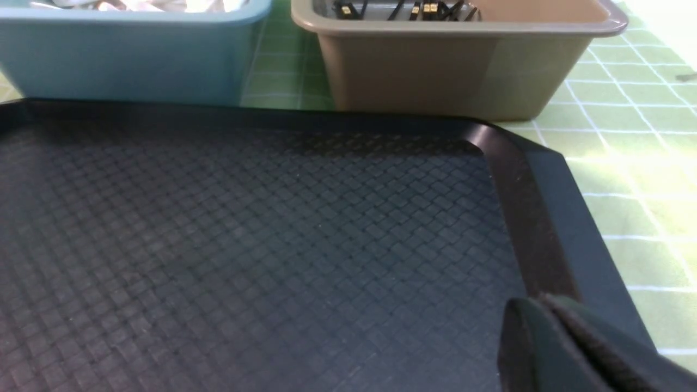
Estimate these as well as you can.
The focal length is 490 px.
(1) Based on this photo, what's the distance between the surface at [267, 116] and the surface at [336, 263] in meters? Round it.
Solution: 0.15
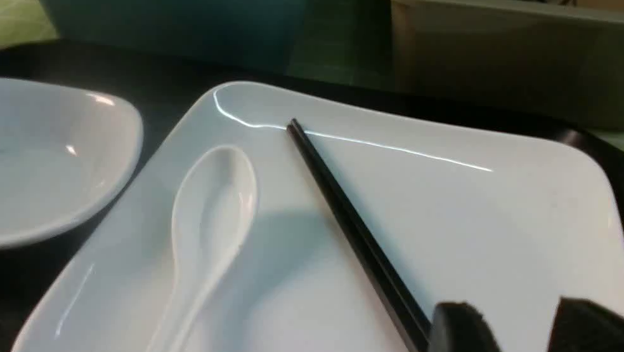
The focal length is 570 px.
(2) Based on this photo, what's the distance between the surface at [161, 286] and the surface at [570, 148] in meters? Round it.
Solution: 0.25
